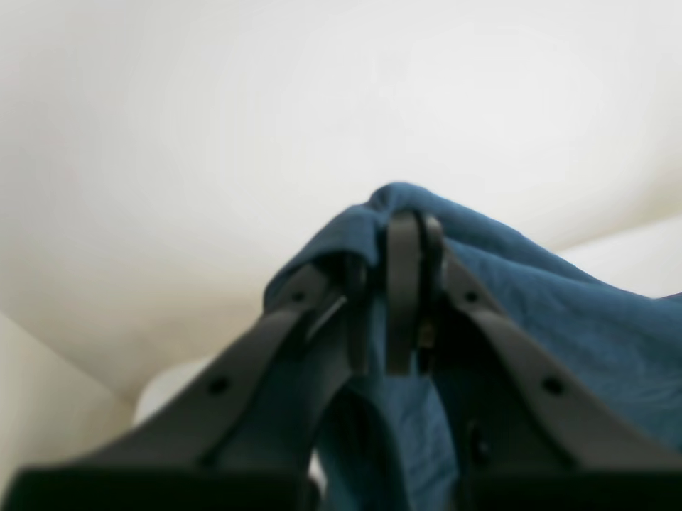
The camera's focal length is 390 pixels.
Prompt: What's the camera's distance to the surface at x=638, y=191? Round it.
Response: 57 cm

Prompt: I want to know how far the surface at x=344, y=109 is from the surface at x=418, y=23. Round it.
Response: 13 cm

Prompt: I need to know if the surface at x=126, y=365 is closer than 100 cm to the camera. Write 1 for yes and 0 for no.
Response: 1

